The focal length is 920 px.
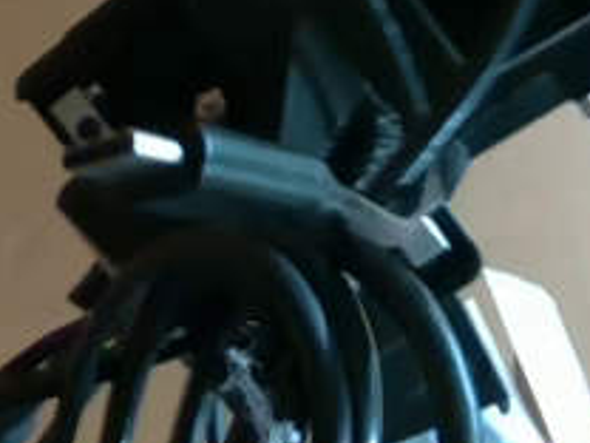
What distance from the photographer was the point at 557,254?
93.6cm

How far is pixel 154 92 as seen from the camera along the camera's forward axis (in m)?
0.214

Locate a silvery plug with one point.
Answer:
(140, 157)

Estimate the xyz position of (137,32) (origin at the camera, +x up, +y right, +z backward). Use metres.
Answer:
(0.044, -0.037, -0.210)

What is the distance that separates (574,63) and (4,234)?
2.705 ft

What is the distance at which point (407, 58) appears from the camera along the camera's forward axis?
0.665 feet

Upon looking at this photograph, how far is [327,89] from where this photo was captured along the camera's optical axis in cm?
19.4

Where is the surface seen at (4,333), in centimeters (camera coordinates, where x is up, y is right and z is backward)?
(-12.0, -31.0, -95.1)

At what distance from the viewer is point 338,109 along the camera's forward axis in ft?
0.636

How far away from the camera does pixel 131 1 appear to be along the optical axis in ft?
0.681

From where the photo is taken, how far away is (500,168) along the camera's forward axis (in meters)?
0.928

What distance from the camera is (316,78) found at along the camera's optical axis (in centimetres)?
19.2

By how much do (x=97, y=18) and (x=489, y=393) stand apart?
0.174 m
